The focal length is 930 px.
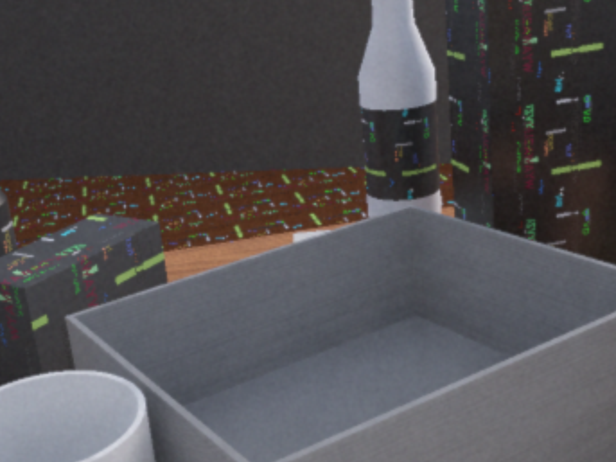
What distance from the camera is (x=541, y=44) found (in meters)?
0.58

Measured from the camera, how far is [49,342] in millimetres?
572

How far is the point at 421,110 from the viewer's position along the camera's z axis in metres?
0.75

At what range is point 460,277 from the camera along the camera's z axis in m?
0.60

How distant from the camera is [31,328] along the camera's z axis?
1.837 feet

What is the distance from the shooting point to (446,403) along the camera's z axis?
1.291 feet
